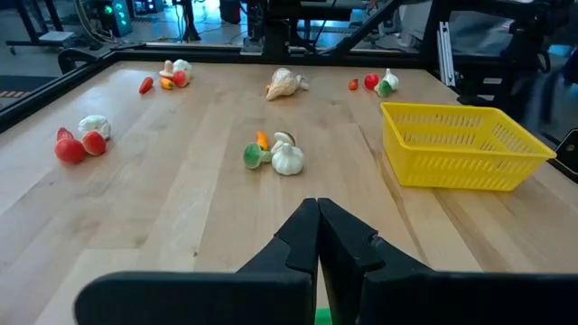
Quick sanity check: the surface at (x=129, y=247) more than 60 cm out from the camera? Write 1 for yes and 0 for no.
0

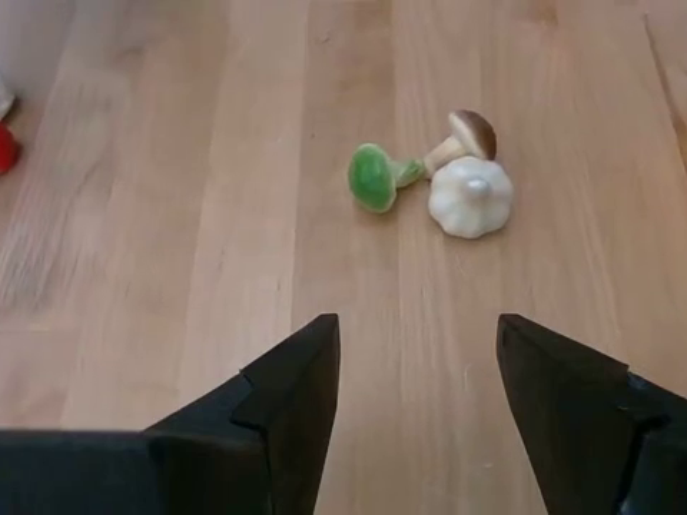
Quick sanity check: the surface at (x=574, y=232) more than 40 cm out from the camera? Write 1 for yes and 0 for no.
0

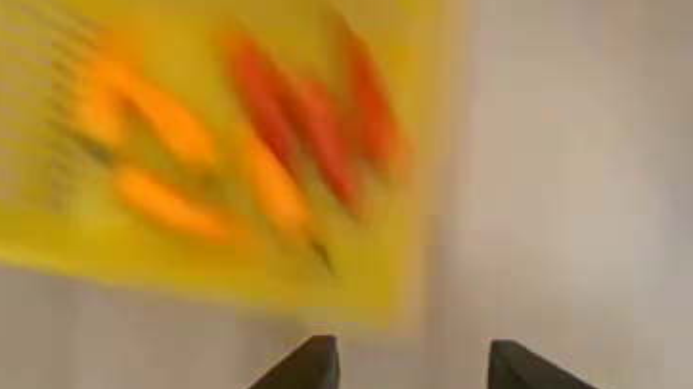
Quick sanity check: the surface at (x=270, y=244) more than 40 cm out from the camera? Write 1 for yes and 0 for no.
0

